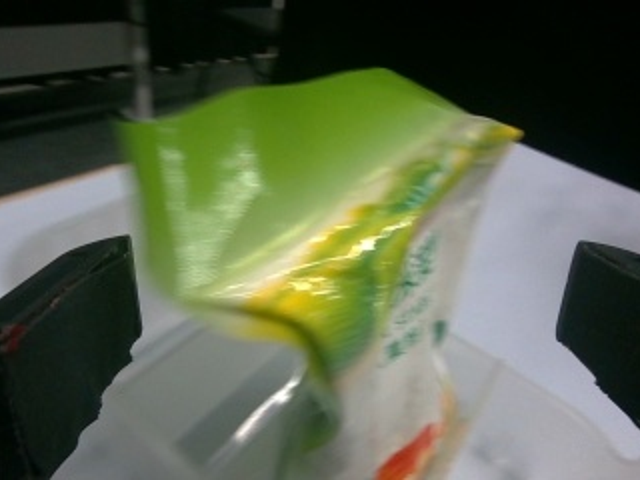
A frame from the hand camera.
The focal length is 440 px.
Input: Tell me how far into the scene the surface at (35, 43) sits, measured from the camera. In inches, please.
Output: 55.4 in
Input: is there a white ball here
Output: No
